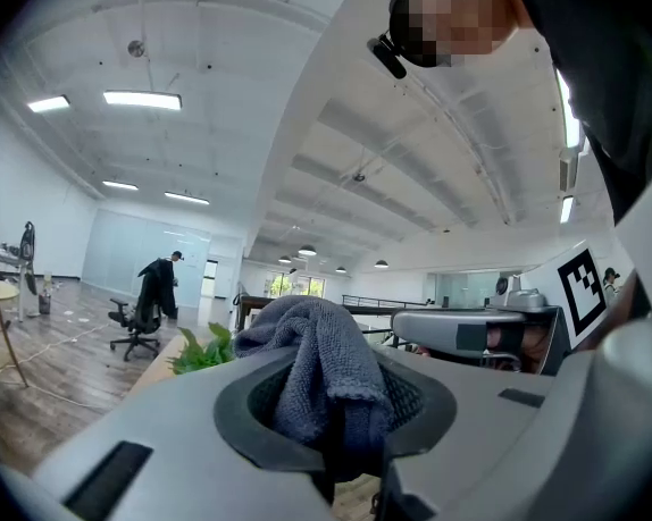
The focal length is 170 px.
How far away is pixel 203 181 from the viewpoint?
3.876m

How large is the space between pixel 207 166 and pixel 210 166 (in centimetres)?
10.3

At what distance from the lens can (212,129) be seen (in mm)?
2337

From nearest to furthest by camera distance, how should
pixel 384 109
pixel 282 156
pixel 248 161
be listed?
pixel 282 156, pixel 384 109, pixel 248 161

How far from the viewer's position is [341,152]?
2909 millimetres

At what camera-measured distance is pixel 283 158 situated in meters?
1.315

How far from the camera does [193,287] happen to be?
418.5cm

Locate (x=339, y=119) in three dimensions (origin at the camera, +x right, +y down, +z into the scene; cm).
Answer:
(18.0, -207.9, 210.2)

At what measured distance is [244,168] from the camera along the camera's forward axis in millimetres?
3505

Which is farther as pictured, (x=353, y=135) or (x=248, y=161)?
(x=248, y=161)

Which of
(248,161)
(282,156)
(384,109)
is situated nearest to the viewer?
(282,156)

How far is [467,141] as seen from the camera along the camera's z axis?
165.9 centimetres

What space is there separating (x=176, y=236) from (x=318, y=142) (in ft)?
15.077

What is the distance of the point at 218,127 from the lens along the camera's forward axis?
230.7cm

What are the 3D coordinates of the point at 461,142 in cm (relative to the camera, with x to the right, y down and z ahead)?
(191.8, -169.5, 174.9)

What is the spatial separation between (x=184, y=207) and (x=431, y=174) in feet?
21.144

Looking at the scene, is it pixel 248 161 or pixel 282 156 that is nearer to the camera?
pixel 282 156

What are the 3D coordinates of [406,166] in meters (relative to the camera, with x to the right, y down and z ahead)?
(1.495, -1.782, 2.801)

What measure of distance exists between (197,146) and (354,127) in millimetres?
3164

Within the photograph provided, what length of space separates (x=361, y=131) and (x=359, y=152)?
0.552m

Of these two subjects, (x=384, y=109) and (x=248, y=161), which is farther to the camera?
(x=248, y=161)

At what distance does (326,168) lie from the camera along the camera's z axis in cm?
346.1

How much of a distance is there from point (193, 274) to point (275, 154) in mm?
4680
